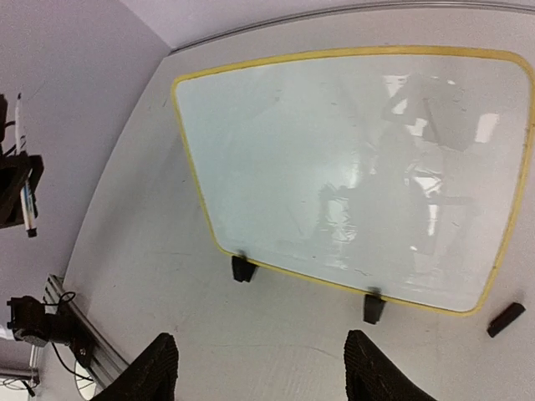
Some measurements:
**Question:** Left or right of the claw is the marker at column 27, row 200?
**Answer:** left

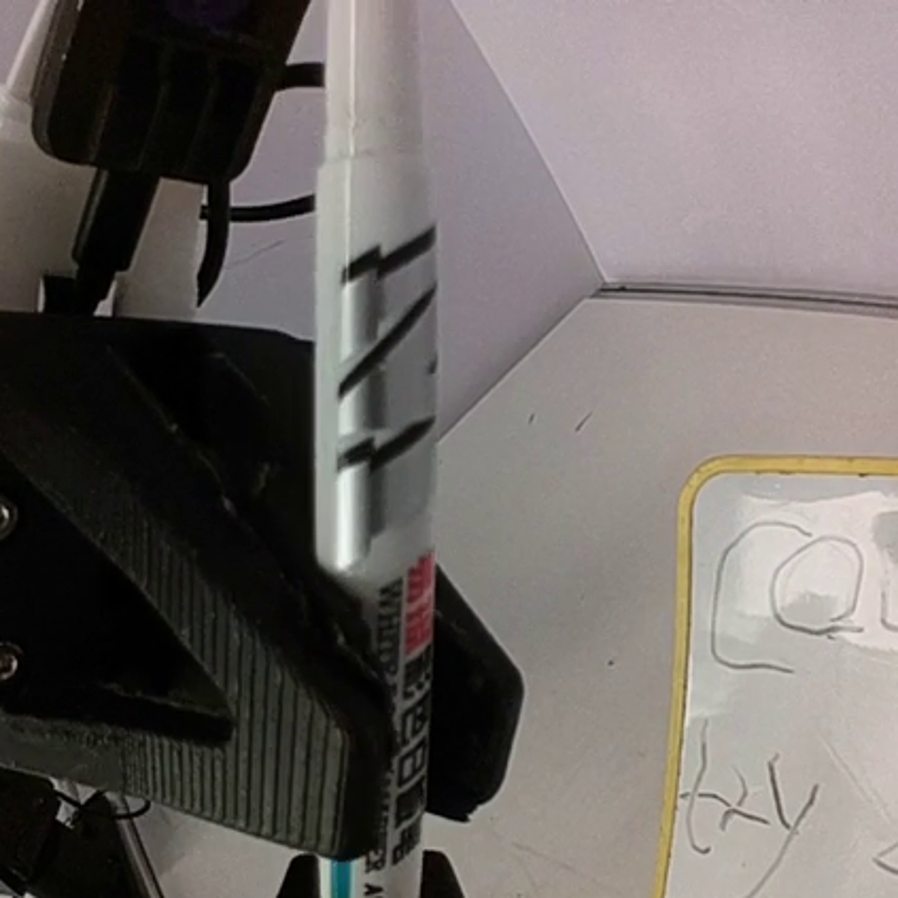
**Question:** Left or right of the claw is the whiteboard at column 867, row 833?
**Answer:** right

